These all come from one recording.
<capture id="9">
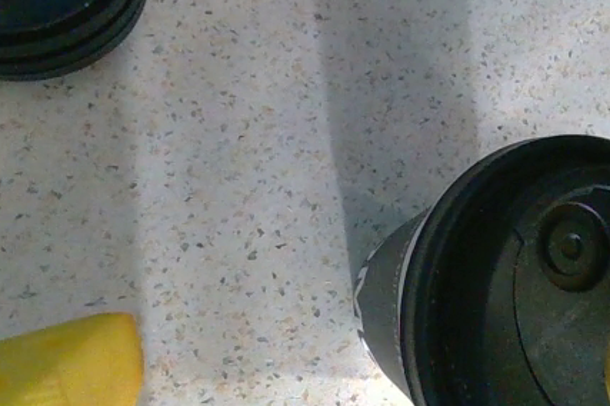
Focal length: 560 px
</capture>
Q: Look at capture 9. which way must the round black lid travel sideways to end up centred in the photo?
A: left
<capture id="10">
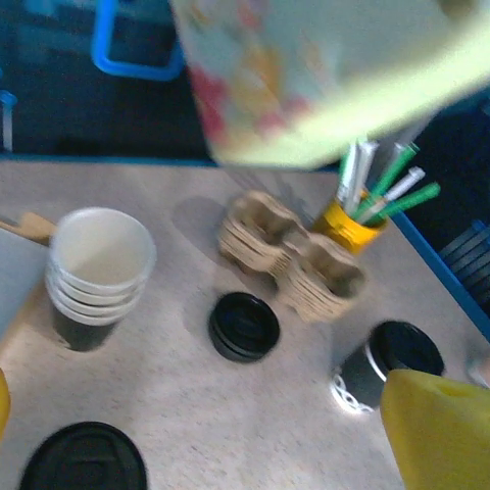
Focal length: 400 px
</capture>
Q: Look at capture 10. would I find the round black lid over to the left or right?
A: left
